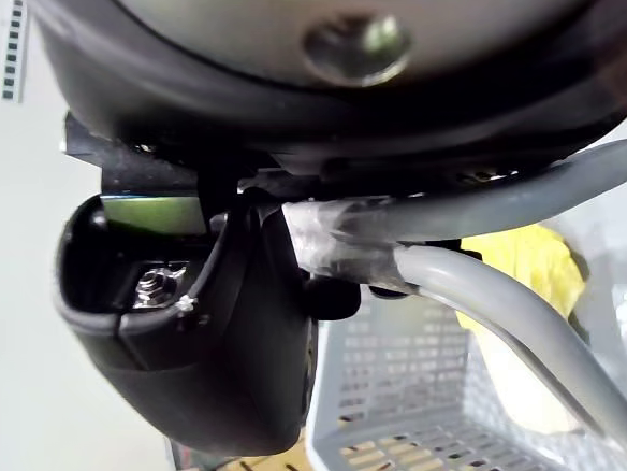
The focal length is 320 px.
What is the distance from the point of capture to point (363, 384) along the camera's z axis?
0.31 metres

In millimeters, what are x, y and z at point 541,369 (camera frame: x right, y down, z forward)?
(53, 31, 73)

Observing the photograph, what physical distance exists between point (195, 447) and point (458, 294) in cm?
7.1

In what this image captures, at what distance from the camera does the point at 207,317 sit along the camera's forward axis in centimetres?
5.4

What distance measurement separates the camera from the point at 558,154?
0.201 feet

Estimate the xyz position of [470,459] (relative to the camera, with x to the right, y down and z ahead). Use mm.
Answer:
(128, 183, 258)

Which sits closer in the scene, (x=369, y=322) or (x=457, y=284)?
(x=457, y=284)

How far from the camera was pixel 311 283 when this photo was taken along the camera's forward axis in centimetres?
9.1

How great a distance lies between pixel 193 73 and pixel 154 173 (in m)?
0.02

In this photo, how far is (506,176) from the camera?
6.7 cm

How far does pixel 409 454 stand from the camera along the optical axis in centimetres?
28.7

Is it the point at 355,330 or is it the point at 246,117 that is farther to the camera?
the point at 355,330

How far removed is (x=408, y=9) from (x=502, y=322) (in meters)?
0.06

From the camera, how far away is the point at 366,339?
0.31 m

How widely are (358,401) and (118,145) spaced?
0.32 m

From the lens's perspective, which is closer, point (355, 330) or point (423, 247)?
point (423, 247)

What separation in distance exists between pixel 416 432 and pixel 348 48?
1.183 feet

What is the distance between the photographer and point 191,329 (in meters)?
0.05

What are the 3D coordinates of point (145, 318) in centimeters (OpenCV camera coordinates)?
(-2.6, 1.3, 5.1)

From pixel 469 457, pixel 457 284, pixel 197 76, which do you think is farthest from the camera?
pixel 469 457

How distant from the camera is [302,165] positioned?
6.0 centimetres

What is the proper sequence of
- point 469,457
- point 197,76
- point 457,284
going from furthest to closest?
point 469,457, point 457,284, point 197,76
